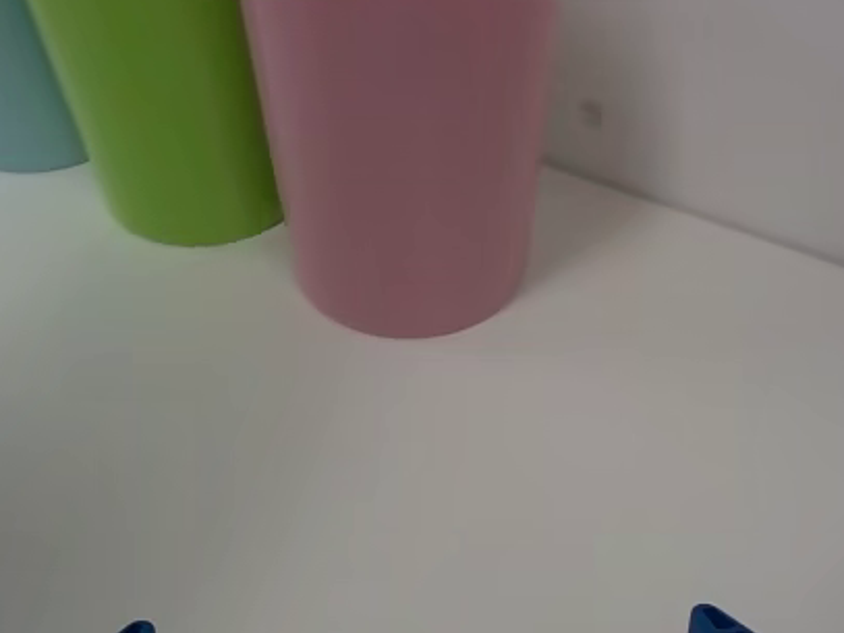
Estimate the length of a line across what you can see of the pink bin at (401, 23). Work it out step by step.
Physical size ~ 14.3 cm
Edge pixels: (264, 106), (549, 42)
Apparent size = sqrt((549 - 264)**2 + (106 - 42)**2) = 292 px
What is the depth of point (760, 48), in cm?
45.9
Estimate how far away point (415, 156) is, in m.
0.386
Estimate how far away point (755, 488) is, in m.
0.411
